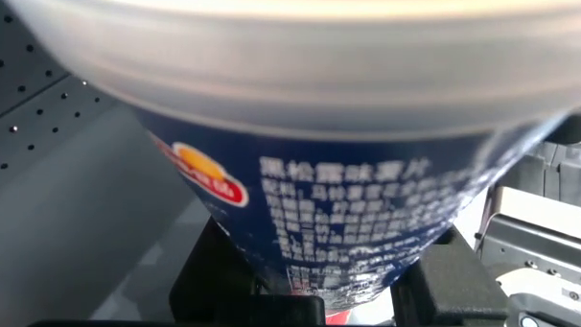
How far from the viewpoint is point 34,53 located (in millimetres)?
261

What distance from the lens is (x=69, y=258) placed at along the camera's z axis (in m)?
0.24

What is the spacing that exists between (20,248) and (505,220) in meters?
0.52

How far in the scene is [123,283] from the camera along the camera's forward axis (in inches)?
9.23

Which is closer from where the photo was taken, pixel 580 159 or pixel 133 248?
pixel 133 248

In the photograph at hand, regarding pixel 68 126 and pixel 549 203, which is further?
pixel 549 203

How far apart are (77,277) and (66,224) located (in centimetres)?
4.9

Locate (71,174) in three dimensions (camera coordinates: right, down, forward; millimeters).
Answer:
(-202, 10, 290)

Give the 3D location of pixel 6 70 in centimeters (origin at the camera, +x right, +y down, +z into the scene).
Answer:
(-22.4, -7.3, 24.9)

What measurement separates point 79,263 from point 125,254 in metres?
0.03

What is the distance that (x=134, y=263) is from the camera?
0.24 meters

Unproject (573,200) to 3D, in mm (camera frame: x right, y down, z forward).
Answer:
(389, 51, 421)

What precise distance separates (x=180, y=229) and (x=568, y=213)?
47.3 cm

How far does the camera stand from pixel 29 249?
0.24m

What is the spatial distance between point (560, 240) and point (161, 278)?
1.496ft

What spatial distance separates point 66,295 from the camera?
0.23m

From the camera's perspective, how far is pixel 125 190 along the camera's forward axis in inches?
11.10

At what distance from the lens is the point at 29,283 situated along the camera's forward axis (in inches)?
8.97

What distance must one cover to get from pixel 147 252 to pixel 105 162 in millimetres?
108

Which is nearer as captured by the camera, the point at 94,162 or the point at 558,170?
the point at 94,162

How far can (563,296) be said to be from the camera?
353 mm
